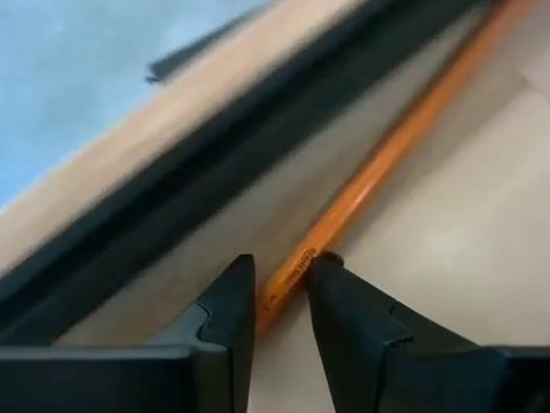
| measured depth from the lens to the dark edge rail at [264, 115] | 9.9 cm. |
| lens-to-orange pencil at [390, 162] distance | 10.0 cm. |
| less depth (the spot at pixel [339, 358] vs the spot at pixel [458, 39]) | The spot at pixel [339, 358]. |
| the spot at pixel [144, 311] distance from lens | 9.7 cm. |
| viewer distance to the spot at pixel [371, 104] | 10.4 cm. |
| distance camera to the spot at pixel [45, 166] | 10.9 cm. |
